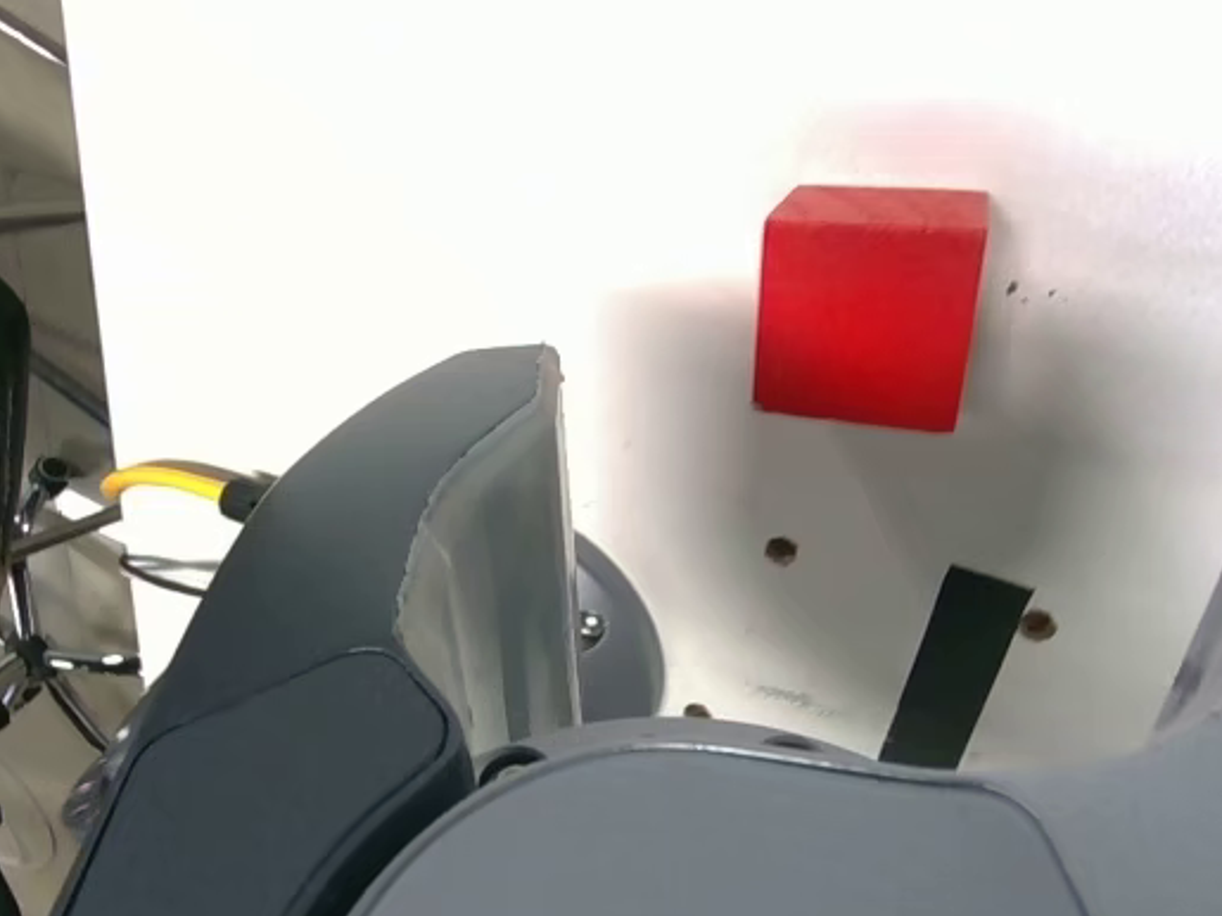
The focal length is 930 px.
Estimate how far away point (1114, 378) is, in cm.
20.0
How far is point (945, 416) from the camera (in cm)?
17.8
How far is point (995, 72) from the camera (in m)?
0.185
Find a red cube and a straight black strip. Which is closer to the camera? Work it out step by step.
Red cube: pixel (869, 271), depth: about 17.3 cm
Straight black strip: pixel (974, 618), depth: about 23.5 cm
Comparison: 17.3 < 23.5
Answer: red cube
